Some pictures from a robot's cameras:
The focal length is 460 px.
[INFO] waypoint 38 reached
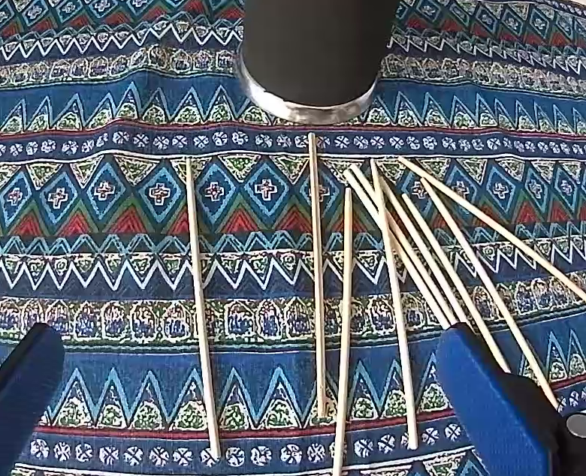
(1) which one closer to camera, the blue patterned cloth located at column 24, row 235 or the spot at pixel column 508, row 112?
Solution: The blue patterned cloth located at column 24, row 235.
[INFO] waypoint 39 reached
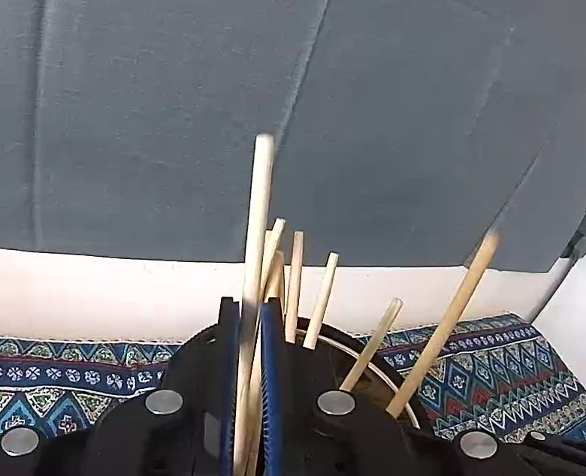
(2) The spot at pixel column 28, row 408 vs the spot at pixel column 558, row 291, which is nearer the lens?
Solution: The spot at pixel column 28, row 408.
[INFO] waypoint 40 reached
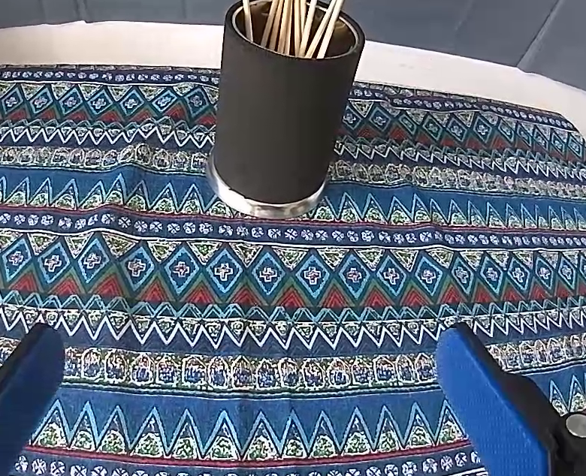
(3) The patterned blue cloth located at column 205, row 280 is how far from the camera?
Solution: 368 millimeters.
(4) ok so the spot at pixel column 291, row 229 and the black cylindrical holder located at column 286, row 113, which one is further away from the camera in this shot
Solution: The spot at pixel column 291, row 229.
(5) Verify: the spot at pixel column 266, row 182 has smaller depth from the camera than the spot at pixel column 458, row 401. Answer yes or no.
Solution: No.
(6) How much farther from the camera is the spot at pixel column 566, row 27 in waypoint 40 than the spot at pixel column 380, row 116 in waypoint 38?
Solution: 248 millimeters.
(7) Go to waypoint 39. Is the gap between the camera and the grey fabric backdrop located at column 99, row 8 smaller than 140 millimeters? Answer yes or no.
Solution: No.
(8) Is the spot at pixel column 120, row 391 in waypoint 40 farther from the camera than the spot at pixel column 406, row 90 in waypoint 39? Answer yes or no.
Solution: No.
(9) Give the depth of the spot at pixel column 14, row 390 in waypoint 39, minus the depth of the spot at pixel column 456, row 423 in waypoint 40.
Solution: -69 millimeters.
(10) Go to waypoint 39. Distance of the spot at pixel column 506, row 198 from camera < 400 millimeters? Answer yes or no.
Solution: No.
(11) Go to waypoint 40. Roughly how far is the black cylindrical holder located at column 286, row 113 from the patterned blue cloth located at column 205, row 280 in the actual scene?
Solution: 147 millimeters.
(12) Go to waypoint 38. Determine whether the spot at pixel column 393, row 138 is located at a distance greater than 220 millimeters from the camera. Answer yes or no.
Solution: Yes.
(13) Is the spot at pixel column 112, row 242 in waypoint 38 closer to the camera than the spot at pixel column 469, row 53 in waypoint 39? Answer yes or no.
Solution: Yes.
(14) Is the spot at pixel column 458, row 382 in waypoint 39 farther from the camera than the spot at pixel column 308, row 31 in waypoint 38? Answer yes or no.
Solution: Yes.
